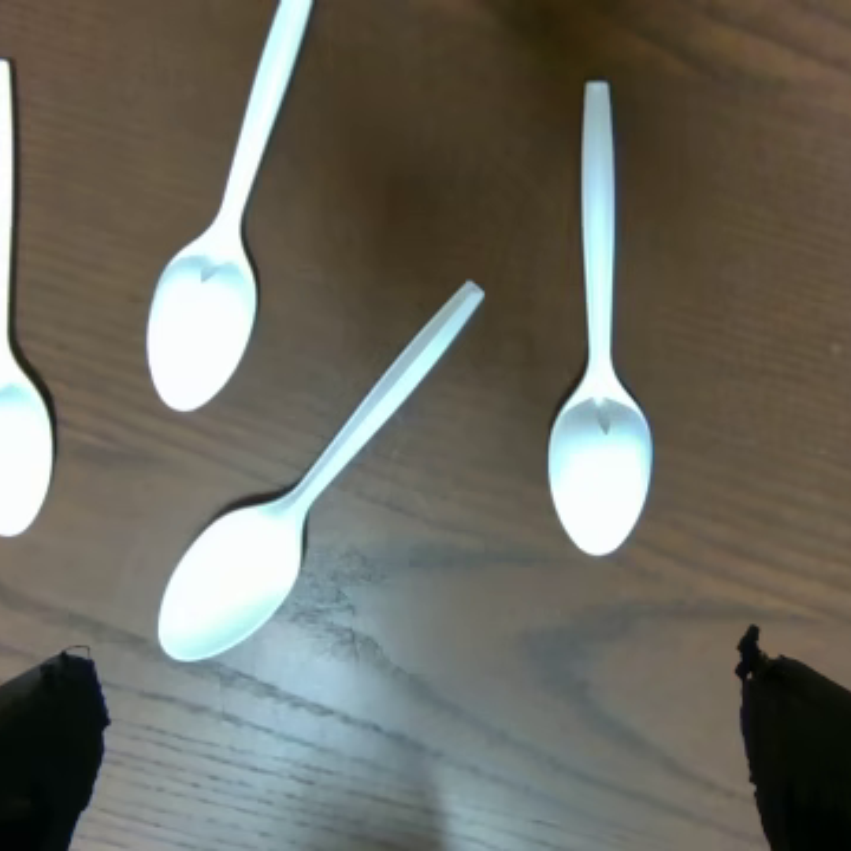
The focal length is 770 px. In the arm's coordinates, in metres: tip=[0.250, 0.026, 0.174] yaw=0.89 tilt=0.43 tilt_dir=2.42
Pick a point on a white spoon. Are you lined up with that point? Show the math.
White spoon: pixel (202, 320)
Where the gripper would land: (399, 504)
Gap right in the image ≈ -0.071 m
Gap up in the image ≈ 0.066 m
Image right, in the arm's axes = (cos(yaw), sin(yaw)) = (cos(0.89), sin(0.89)) = (0.629, 0.777)
Image up, in the arm's axes = (-sin(yaw), cos(yaw)) = (-0.777, 0.629)
Move = gap right * image right + gap up * image up = -0.071 * (0.629, 0.777) + 0.066 * (-0.777, 0.629) = (-0.096, -0.014) m
Target = tip + move = (0.250, 0.026) + (-0.096, -0.014) = (0.154, 0.012) m
Distance to move = sqrt((-0.096)^2 + (-0.014)^2) = 0.097 m
Lined up (within 0.02 m)? 0.097 >= 0.02, so no
